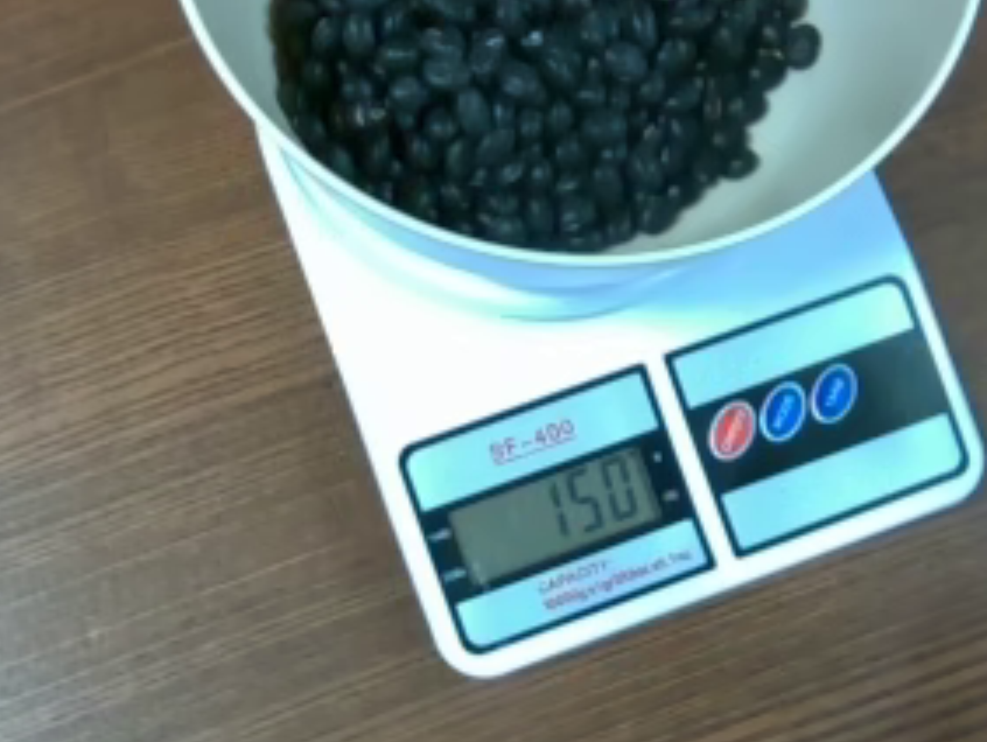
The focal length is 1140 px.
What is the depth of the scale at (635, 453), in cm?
30.0
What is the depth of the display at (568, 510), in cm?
29.2
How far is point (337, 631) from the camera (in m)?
0.301
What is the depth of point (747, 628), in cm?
30.4
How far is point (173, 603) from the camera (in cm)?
30.1
